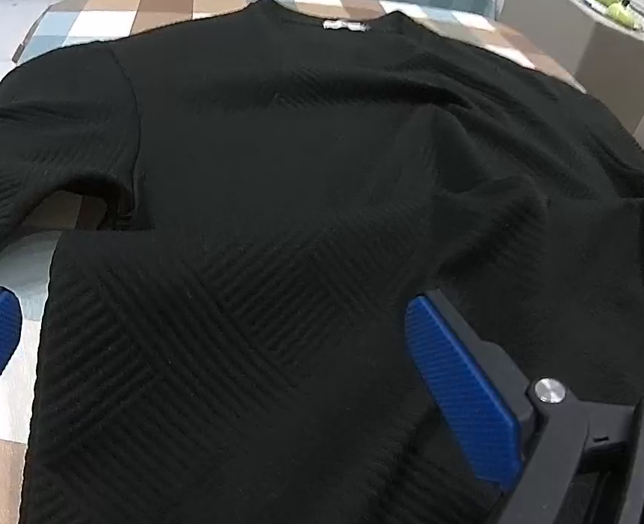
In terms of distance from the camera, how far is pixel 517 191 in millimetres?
304

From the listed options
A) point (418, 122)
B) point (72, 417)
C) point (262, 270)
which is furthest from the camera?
point (418, 122)

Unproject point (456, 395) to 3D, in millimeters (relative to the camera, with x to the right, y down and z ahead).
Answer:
(31, 31, 99)

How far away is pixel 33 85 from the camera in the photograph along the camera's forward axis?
339mm

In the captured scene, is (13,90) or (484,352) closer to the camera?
(484,352)

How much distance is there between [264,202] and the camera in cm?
32.2

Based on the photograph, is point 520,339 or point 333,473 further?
point 520,339

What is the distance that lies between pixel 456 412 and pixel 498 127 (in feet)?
1.375

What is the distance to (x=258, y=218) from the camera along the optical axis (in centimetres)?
31.1

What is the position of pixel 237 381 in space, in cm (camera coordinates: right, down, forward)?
(-4.1, 6.3, 23.3)

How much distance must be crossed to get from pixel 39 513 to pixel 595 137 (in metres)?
0.661

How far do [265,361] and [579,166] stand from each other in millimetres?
404

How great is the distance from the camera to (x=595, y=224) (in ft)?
1.235

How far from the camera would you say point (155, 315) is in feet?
0.689

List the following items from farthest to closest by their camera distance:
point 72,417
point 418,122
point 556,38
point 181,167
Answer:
1. point 556,38
2. point 418,122
3. point 181,167
4. point 72,417

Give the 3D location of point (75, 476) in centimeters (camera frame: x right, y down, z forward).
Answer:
(-10.6, 10.9, 18.0)

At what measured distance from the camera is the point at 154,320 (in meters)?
0.209

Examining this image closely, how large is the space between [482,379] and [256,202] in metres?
0.252

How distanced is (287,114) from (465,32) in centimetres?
48.3

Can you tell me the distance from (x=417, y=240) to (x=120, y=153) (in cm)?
22.5

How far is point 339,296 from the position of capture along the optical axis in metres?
0.279

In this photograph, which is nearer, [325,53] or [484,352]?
[484,352]

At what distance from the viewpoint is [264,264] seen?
0.249 meters
